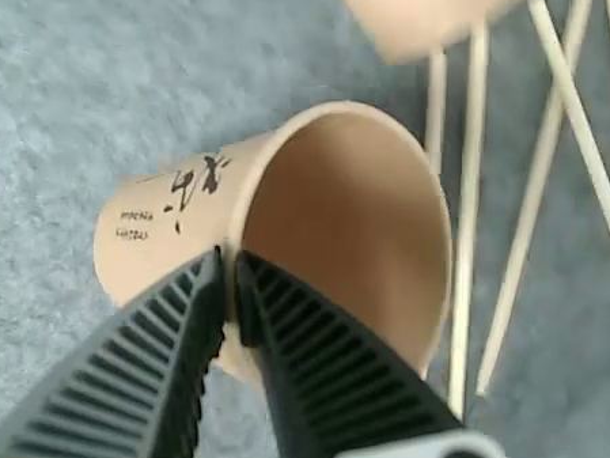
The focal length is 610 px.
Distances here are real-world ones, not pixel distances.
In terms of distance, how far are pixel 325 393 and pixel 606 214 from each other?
202 millimetres

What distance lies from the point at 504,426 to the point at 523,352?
3.3cm

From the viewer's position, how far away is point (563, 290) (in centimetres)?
25.8

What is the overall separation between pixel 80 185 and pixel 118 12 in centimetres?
6.7

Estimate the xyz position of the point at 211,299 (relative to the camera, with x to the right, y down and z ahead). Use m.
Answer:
(-0.018, 0.014, 0.118)

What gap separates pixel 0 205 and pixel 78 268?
0.038m

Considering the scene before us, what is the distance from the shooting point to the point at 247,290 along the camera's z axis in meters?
0.121

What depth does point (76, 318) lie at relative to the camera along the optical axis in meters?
0.246

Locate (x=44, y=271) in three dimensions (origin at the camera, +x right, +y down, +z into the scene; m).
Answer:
(-0.103, 0.017, 0.241)

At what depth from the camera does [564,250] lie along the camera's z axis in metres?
0.255

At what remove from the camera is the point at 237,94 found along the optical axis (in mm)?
231

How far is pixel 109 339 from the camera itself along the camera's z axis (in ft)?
0.330

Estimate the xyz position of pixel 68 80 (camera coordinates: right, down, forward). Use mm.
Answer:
(-89, -55, 225)

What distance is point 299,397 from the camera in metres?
0.092

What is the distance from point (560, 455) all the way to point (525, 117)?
147 mm

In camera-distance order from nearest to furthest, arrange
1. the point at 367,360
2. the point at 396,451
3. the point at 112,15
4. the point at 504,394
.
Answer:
the point at 396,451 → the point at 367,360 → the point at 112,15 → the point at 504,394

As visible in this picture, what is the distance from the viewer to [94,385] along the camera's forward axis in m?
0.093

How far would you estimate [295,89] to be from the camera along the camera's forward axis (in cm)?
23.2

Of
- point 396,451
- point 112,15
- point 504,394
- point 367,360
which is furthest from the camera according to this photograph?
point 504,394

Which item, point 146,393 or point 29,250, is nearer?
point 146,393

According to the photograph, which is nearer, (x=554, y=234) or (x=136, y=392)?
(x=136, y=392)

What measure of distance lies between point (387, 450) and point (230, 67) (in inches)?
7.02

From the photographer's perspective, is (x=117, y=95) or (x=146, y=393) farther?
(x=117, y=95)
